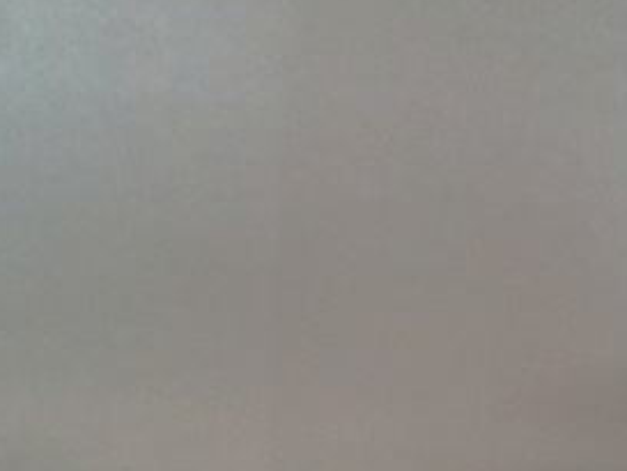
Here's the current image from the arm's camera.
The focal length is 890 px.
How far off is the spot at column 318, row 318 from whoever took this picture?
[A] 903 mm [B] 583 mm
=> B
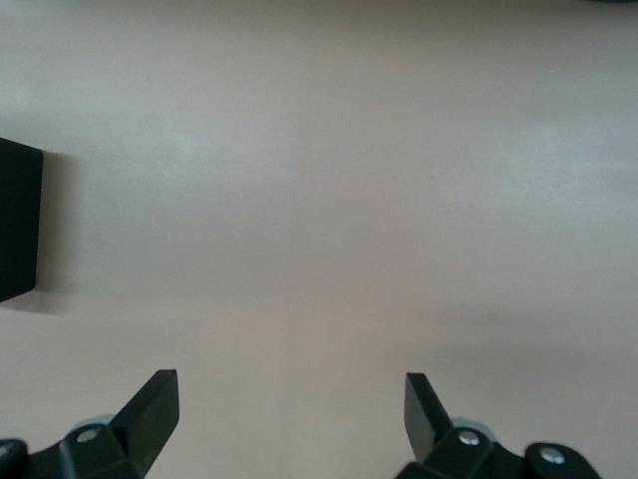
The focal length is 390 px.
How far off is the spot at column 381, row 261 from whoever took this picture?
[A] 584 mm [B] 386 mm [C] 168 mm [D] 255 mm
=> A
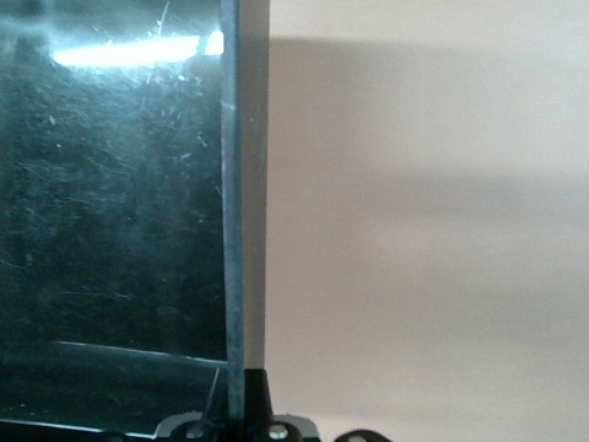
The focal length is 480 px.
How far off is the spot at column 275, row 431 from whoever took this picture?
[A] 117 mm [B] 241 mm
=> A
